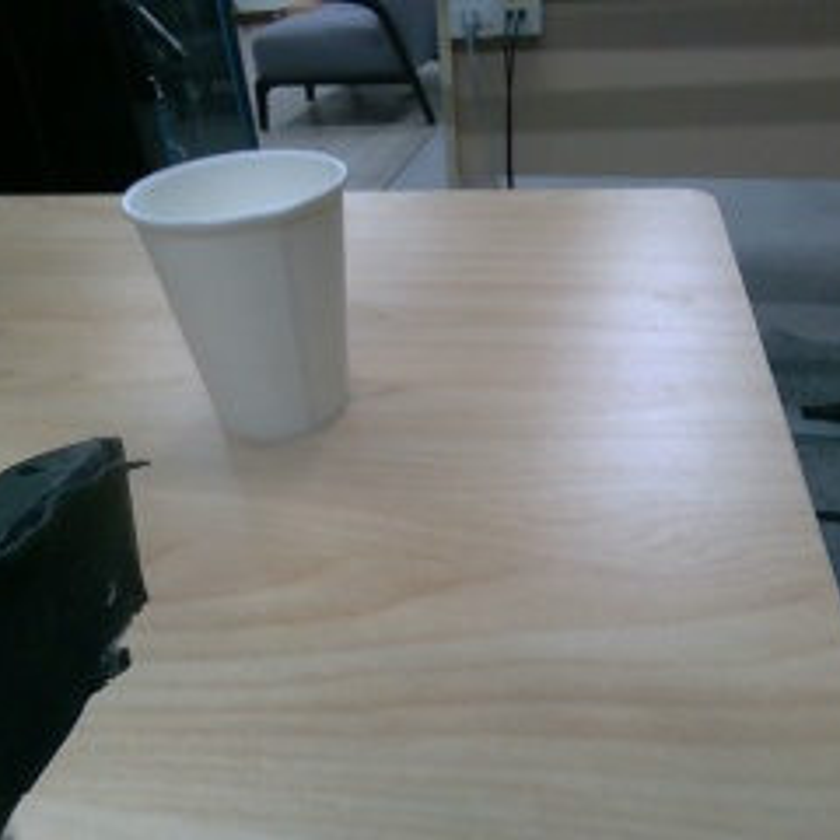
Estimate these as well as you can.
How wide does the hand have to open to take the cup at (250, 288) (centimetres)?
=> The cup at (250, 288): about 6.0 cm.
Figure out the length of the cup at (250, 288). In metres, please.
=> Maybe 0.108 m.
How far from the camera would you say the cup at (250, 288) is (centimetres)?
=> The camera is 24.7 cm from the cup at (250, 288).
